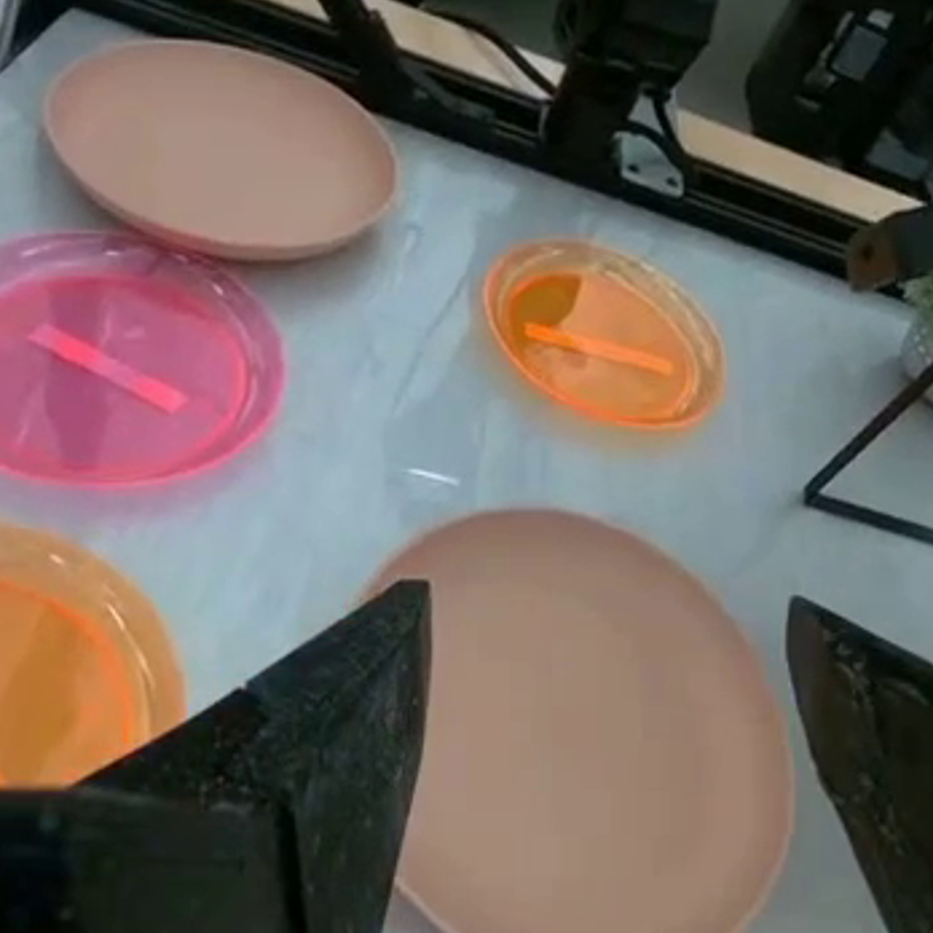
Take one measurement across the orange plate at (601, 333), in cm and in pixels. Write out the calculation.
True span ≈ 15.1 cm
Edge pixels: (488, 276), (716, 390)
Apparent span = √((716 - 488)² + (390 - 276)²) = 255 px
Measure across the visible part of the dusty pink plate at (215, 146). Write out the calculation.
True span ≈ 18.9 cm
Edge pixels: (47, 110), (392, 190)
Apparent span = √((392 - 47)² + (190 - 110)²) = 354 px
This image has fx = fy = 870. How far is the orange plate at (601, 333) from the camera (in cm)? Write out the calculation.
Depth = focal length · true span / apparent span = 870 · 15.1 / 255 = 51.5 cm
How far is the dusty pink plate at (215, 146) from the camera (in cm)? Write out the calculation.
Depth = focal length · true span / apparent span = 870 · 18.9 / 354 = 46.4 cm
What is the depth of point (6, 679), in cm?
29.7
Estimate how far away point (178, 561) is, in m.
0.35
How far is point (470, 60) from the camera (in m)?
0.66
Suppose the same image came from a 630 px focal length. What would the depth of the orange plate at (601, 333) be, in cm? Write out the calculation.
Depth = focal length · true span / apparent span = 630 · 15.1 / 255 = 37.3 cm
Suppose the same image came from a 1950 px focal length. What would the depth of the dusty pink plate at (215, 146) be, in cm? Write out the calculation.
Depth = focal length · true span / apparent span = 1950 · 18.9 / 354 = 104.1 cm
